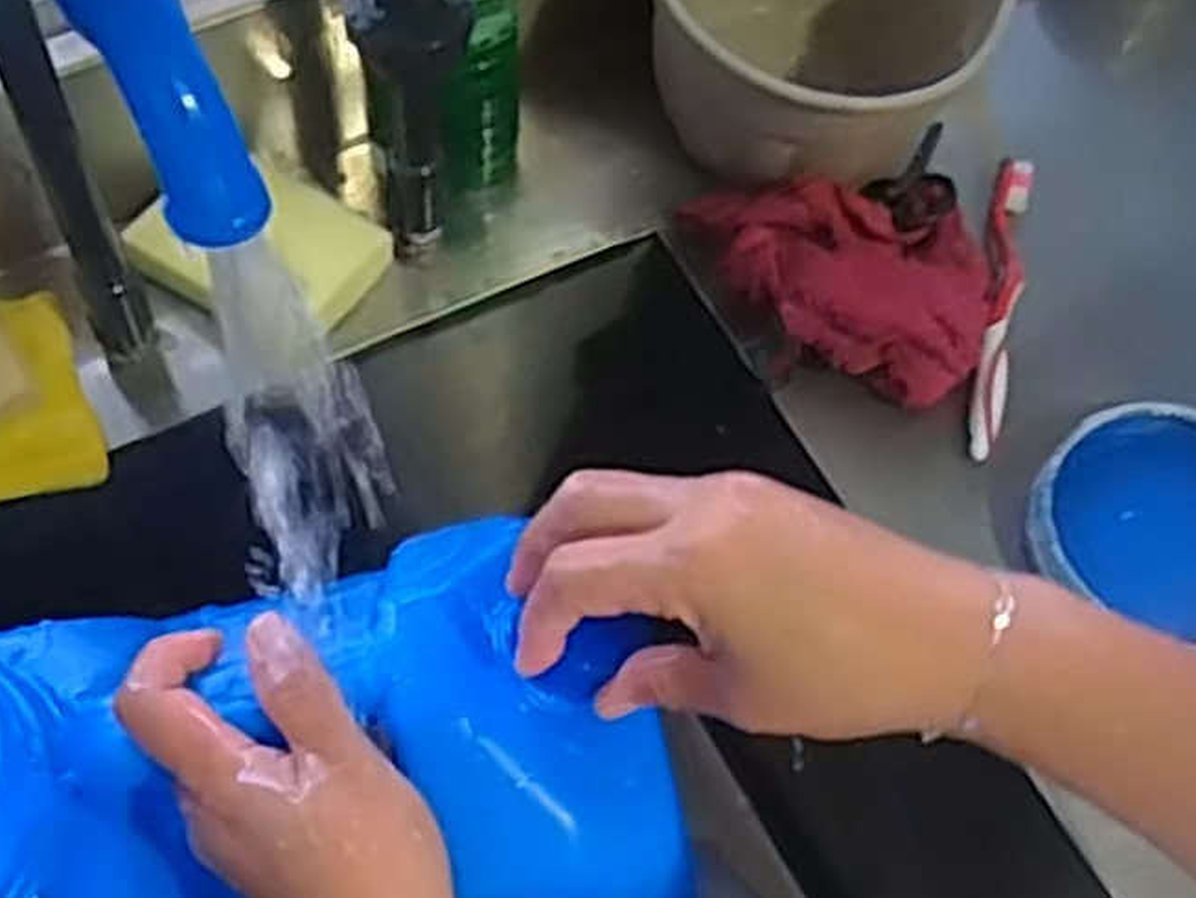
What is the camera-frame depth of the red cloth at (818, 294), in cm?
63.3
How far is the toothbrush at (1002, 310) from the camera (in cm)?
65.0
